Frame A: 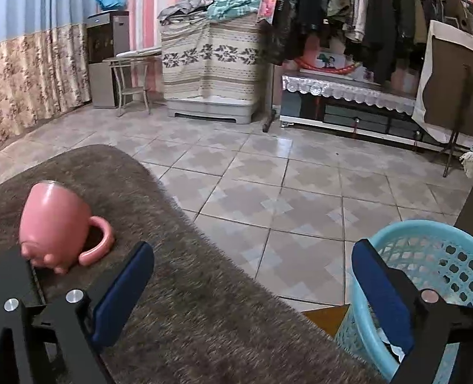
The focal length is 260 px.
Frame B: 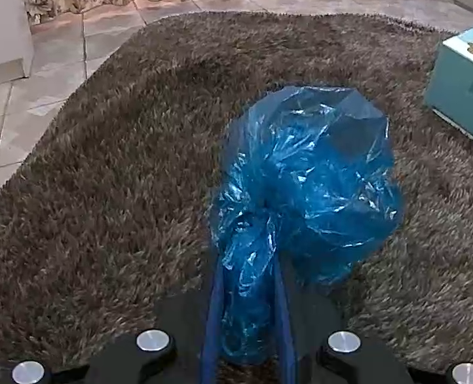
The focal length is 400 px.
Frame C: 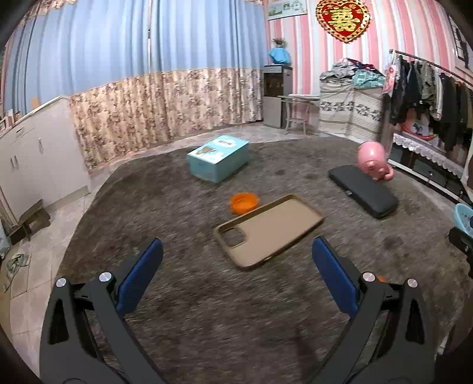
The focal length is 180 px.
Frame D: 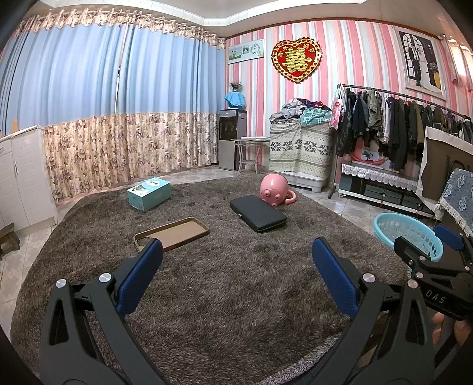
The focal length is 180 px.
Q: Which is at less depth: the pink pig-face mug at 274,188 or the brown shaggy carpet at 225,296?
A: It's the brown shaggy carpet.
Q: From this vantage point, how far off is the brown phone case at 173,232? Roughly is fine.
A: It's 0.3 m away.
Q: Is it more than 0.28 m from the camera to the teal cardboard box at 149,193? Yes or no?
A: Yes
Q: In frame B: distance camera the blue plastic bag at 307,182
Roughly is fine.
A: 0.1 m or so.
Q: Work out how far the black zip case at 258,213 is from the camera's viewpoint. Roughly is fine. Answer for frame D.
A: Roughly 0.4 m.
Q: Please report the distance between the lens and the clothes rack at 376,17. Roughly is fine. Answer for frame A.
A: Close to 1.2 m.
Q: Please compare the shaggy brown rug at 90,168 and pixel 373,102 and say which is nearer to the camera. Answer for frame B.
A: The shaggy brown rug at 90,168 is nearer the lens.
